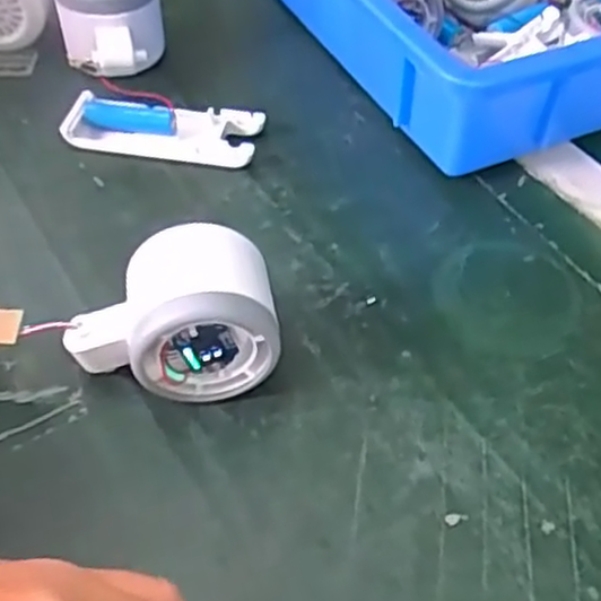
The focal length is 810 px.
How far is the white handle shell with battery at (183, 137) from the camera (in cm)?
45.8
